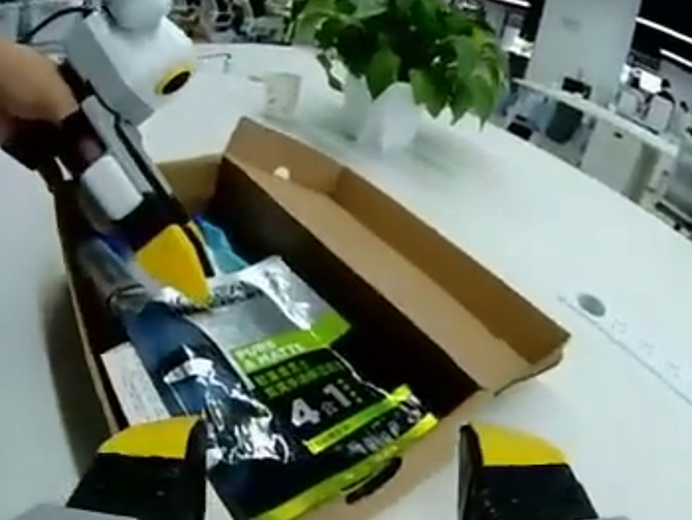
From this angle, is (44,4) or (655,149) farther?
(655,149)

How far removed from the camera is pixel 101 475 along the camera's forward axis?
0.234ft

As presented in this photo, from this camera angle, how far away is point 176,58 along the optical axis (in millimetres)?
212

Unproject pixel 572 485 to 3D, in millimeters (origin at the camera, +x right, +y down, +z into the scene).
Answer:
(48, 49, 70)

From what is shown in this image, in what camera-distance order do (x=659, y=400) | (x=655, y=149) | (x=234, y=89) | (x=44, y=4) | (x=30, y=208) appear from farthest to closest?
1. (x=655, y=149)
2. (x=44, y=4)
3. (x=234, y=89)
4. (x=30, y=208)
5. (x=659, y=400)

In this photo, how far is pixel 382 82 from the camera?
53.4 centimetres

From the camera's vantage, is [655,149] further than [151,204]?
Yes

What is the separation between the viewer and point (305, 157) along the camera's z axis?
1.371 ft

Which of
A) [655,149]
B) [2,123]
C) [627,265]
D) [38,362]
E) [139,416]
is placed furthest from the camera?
[655,149]

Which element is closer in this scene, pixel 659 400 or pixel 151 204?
pixel 151 204

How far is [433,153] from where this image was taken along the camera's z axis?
2.466ft

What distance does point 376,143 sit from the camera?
2.276 feet

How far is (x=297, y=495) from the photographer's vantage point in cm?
14.8

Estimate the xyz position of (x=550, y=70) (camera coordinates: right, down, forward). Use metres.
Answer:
(2.642, -2.359, 4.480)

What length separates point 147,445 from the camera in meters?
0.09

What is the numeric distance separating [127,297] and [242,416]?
4.19 inches

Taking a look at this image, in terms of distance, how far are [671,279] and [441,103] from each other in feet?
1.59

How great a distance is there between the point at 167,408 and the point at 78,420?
0.319 feet

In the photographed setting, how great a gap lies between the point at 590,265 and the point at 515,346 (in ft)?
0.92

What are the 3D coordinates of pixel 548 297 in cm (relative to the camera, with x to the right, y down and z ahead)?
(22.6, 4.5, 42.8)

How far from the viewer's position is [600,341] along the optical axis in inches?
14.83

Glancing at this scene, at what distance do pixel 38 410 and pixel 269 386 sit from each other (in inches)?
6.36

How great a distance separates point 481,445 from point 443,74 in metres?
0.60
